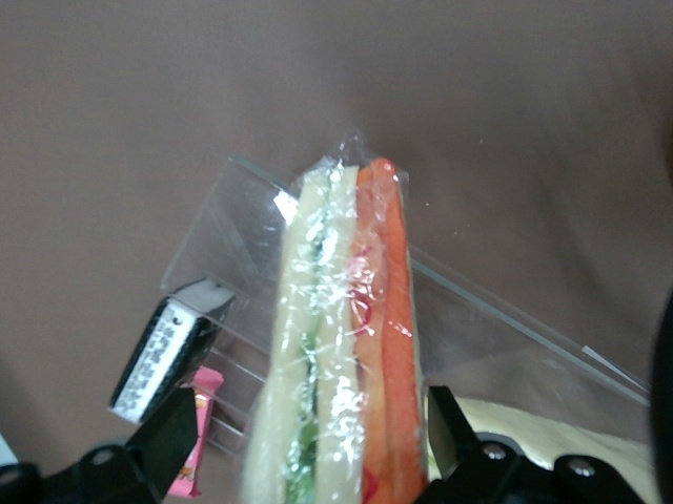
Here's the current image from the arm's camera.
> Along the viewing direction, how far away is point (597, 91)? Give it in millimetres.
About 307 millimetres from the camera.
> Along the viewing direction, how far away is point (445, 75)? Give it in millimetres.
About 314 millimetres from the camera.
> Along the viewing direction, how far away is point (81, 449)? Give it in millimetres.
About 401 millimetres from the camera.
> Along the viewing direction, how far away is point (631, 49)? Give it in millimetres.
About 300 millimetres from the camera.
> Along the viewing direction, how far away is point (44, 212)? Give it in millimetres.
About 361 millimetres from the camera.
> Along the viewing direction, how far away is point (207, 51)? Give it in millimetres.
About 327 millimetres from the camera.
